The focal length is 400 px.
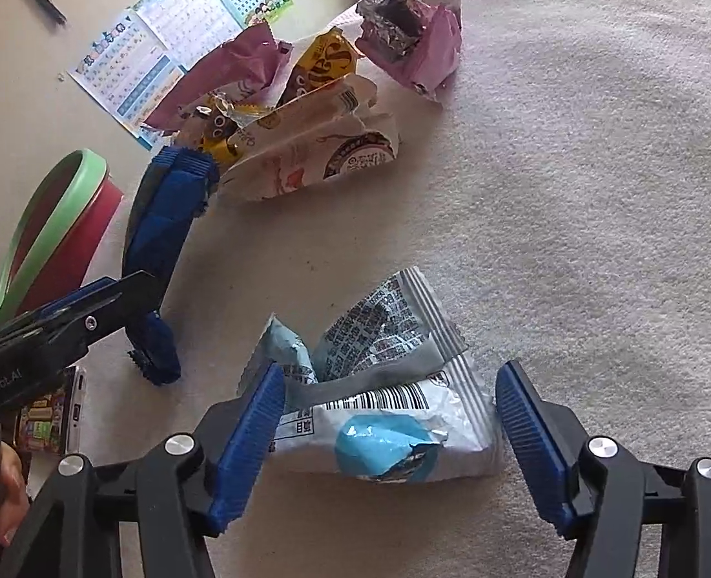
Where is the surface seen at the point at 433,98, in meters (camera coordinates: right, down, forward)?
(0.040, -0.100, 0.189)

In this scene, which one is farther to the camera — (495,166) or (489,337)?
(495,166)

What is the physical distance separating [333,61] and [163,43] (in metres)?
1.692

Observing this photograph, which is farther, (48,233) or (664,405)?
(48,233)

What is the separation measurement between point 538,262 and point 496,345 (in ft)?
0.116

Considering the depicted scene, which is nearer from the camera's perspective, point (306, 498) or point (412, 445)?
point (412, 445)

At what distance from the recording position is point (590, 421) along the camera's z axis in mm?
103

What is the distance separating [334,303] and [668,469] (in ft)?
0.452

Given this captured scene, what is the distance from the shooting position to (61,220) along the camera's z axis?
290mm

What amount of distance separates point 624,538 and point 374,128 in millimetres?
180

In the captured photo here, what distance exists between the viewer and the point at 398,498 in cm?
12.1

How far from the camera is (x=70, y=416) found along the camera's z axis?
22.8cm

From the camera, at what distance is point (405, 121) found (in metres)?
0.204

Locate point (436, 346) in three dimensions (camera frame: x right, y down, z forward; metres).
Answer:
(0.026, 0.019, 0.126)

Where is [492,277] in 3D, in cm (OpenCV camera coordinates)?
(5.1, -0.4, 14.2)

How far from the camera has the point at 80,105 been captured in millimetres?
1171

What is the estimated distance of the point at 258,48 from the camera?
25.8cm

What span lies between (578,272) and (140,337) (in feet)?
0.644

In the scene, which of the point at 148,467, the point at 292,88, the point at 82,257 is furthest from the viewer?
the point at 82,257

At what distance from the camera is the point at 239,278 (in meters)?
0.206

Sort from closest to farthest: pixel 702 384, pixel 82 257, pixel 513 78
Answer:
pixel 702 384 → pixel 513 78 → pixel 82 257

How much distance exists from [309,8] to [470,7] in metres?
2.239

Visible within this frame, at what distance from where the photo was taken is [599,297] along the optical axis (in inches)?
4.66
